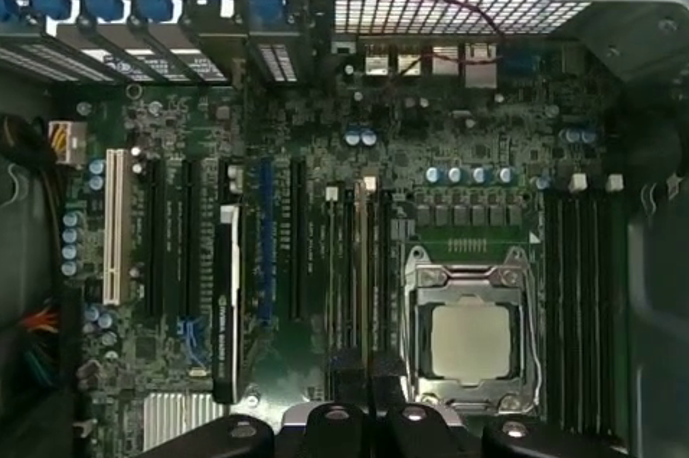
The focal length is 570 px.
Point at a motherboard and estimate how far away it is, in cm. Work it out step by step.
Pixel: (405, 209)
Edge pixels: (65, 275), (619, 230)
Span in pixels = √((619 - 65)² + (275 - 230)²) = 556 px
Physical span ≈ 31.2 cm
Distance from the camera = focal length × physical span / span in pixels = 570 × 31.2 / 556 = 32.0 cm
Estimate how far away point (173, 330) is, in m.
0.323
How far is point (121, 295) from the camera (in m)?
0.313
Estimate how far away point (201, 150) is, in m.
0.329
